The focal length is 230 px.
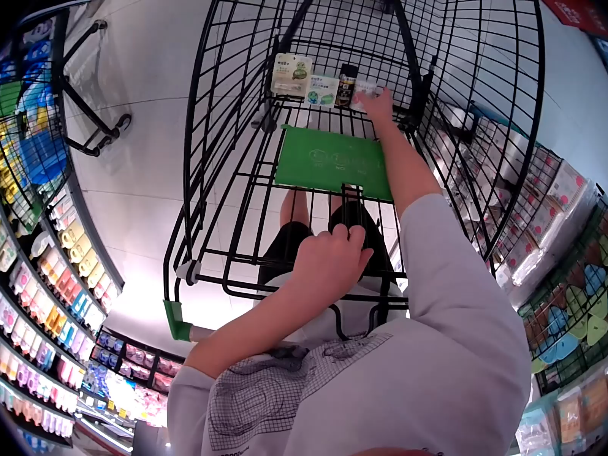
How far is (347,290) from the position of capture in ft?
0.881

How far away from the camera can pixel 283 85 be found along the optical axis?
1.678 ft

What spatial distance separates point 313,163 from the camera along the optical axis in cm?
39.2

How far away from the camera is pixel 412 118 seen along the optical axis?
56.4cm

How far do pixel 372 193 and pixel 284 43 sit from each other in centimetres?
46.4

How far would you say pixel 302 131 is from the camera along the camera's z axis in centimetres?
44.3

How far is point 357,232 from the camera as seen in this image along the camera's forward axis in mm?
289

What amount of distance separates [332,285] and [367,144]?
318 millimetres

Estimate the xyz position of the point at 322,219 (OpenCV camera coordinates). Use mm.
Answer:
(56, -27, 711)

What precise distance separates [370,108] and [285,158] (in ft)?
0.737

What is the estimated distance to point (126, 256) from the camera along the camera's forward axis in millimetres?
1714

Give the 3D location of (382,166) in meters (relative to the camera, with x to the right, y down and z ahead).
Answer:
(0.147, -0.116, 0.412)

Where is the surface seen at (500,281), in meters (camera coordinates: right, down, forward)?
(0.494, 0.135, 0.421)

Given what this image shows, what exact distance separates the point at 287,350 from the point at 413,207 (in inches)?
9.62

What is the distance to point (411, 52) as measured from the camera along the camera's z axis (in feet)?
1.594

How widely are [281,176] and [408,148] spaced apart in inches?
8.68

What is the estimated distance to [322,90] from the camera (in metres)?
0.471
